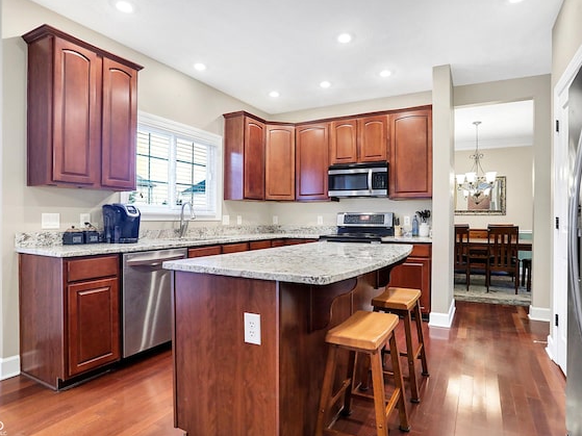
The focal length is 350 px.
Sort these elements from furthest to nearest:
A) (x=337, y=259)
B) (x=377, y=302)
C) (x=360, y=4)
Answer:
(x=360, y=4)
(x=377, y=302)
(x=337, y=259)

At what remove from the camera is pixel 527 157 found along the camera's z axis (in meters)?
6.99

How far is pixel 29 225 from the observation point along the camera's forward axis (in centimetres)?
268

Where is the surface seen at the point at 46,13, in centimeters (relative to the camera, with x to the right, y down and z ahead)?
(-188, -158, 279)

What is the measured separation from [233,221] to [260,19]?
255 cm

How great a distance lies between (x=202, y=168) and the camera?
4.37 metres

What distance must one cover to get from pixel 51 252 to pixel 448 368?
9.41 feet

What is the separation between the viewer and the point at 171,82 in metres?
3.81

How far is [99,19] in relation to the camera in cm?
292

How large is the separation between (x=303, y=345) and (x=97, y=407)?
141 centimetres

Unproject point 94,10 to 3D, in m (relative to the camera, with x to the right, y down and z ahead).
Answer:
(-1.52, -1.61, 2.80)

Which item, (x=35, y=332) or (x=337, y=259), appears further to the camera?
(x=35, y=332)

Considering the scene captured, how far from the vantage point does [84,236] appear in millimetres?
2841

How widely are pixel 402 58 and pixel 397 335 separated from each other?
2.74 m

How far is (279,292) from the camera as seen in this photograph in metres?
1.43

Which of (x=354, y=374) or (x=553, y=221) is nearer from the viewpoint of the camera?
(x=354, y=374)

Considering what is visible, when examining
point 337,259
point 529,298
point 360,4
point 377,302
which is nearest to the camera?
point 337,259

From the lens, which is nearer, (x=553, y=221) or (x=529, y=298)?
(x=553, y=221)

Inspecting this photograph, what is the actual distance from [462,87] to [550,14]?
4.90 ft

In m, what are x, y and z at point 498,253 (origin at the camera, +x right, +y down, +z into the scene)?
(3.06, 0.52, 5.04)

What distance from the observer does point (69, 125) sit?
263 centimetres

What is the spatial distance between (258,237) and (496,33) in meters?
3.11

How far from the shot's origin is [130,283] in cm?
268
